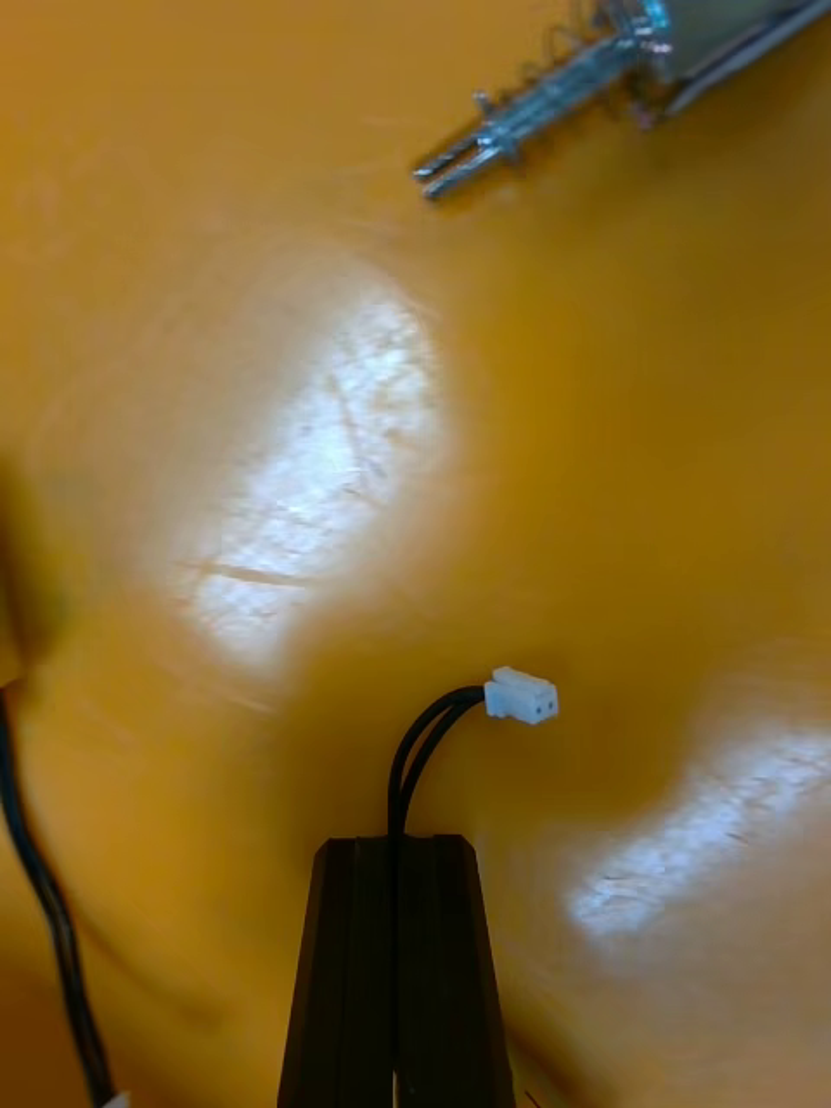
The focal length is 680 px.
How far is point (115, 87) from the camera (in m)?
0.081
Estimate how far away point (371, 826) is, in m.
0.104
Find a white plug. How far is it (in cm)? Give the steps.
Location: (509, 695)
Edges: (484, 689), (557, 703)
Size in pixels = sqrt((557 - 484)**2 + (703 - 689)**2) = 74 px
Real size ~ 1.0 cm
Distance = focal length * real size / size in pixels = 680 * 1.0 / 74 = 9.2 cm
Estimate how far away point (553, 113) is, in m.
0.069
